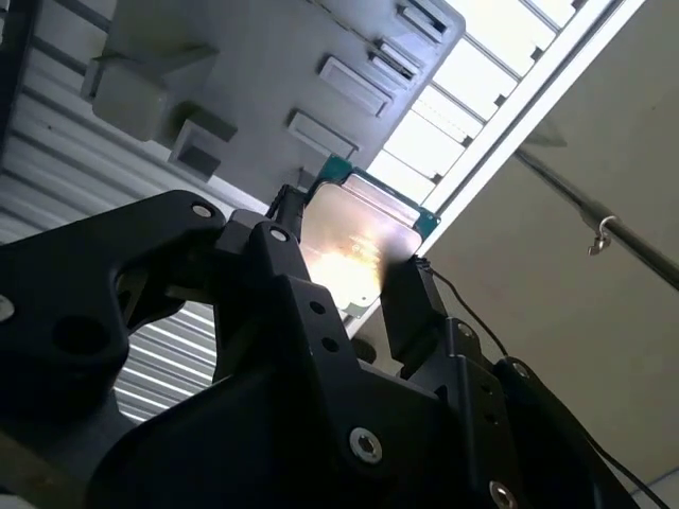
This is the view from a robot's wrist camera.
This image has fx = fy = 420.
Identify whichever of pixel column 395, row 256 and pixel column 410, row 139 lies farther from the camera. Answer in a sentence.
Pixel column 410, row 139 is farther.
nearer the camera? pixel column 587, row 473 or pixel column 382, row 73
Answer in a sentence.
Pixel column 587, row 473 is closest.
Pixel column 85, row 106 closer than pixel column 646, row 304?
Yes.
